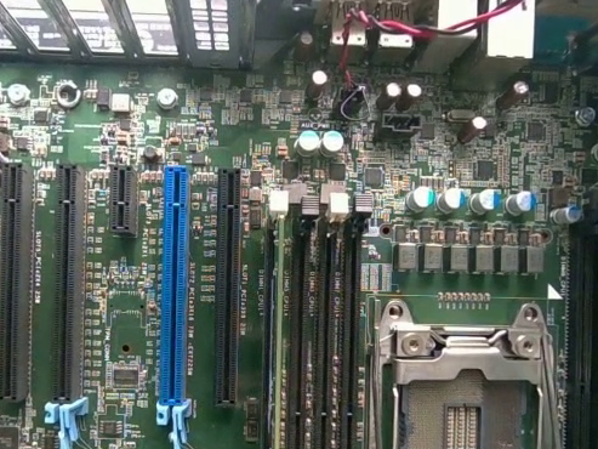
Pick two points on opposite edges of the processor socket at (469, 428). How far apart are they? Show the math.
Physical span ≈ 7.7 cm
Opposite edges: (370, 427), (559, 430)
Span in the image = sqrt((559 - 370)^2 + (430 - 427)^2) = 189 px
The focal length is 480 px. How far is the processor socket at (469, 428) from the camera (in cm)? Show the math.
Distance from the camera = focal length * physical span / span in the image = 480 * 7.7 / 189 = 19.6 cm
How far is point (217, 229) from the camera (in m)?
0.18
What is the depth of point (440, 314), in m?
0.19
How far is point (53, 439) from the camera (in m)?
0.19
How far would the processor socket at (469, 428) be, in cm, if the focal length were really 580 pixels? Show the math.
Distance from the camera = focal length * physical span / span in the image = 580 * 7.7 / 189 = 23.6 cm
